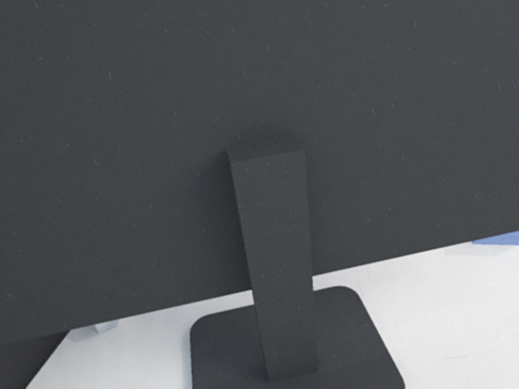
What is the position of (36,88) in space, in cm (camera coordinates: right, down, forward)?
(-14.7, -6.9, 27.2)

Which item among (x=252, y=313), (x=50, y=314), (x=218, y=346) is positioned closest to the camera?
(x=50, y=314)

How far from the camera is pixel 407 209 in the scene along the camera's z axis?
1.266ft

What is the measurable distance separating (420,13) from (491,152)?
15.1cm

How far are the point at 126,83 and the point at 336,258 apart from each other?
0.805 ft

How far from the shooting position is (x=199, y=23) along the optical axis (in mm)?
269

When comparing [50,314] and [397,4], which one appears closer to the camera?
[397,4]

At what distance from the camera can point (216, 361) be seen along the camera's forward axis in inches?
18.66

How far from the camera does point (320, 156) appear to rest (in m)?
0.338

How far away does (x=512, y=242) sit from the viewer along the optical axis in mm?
585

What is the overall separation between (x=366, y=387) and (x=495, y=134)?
27.7 cm

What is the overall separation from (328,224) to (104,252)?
196 millimetres

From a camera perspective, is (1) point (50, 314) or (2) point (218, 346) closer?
(1) point (50, 314)

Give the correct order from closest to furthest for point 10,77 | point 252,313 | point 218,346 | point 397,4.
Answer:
point 10,77 → point 397,4 → point 218,346 → point 252,313

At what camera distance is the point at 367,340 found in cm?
47.3

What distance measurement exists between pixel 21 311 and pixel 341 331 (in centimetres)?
33.5

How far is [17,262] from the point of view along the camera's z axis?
1.110 ft

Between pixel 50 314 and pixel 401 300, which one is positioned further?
pixel 401 300

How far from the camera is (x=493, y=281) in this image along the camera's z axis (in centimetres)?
53.7

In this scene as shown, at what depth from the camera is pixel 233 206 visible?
348 millimetres

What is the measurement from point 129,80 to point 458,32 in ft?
0.785

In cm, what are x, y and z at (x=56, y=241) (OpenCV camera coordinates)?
(-16.4, 3.8, 33.5)

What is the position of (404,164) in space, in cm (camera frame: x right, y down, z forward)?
(12.5, -2.6, 35.8)
